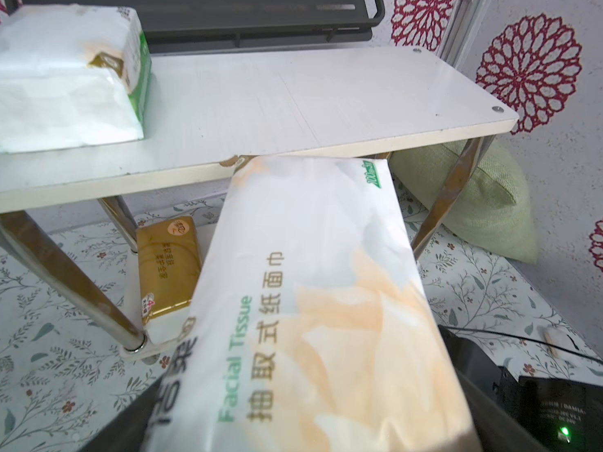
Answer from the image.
What's the distance to the point at <397, 58> from the camera position? (in cm) Leave out the unit.
=> 34.2
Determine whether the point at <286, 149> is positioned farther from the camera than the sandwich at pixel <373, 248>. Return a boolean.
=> no sandwich in this image
